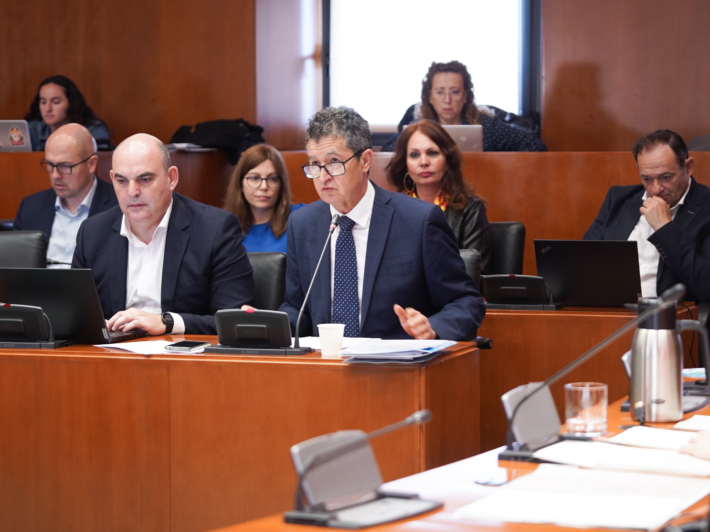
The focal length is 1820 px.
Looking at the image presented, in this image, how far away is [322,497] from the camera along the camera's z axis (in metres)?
2.38

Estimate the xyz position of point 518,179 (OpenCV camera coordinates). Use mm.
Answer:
(803, -428, 8933)

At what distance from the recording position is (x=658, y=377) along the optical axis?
347 cm

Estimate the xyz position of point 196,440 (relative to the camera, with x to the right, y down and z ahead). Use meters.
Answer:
(-0.37, 0.41, 4.25)

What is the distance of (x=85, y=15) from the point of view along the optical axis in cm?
1254

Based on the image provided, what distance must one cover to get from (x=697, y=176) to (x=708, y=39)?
2915 mm

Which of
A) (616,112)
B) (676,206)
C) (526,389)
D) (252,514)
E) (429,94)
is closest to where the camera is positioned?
(526,389)

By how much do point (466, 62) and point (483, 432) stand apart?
607cm

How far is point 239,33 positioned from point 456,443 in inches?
310

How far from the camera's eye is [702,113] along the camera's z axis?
11.3 m

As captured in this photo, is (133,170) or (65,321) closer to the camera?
(65,321)

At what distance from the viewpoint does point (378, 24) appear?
41.6 feet

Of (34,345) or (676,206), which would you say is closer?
(34,345)

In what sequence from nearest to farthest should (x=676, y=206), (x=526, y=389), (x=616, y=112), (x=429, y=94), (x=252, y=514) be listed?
(x=526, y=389) → (x=252, y=514) → (x=676, y=206) → (x=429, y=94) → (x=616, y=112)

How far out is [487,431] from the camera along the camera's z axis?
671 cm

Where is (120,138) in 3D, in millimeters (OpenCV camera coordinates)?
(-1615, -878, 12511)

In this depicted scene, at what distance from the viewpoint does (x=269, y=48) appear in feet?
39.7

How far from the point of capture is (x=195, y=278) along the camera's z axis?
587 cm

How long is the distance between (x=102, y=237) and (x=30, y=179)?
3.32 meters

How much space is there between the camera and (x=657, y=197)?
723 centimetres

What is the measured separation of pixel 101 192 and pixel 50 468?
12.9ft

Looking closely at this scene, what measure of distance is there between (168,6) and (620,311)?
6.42m

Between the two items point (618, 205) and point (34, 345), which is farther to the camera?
point (618, 205)
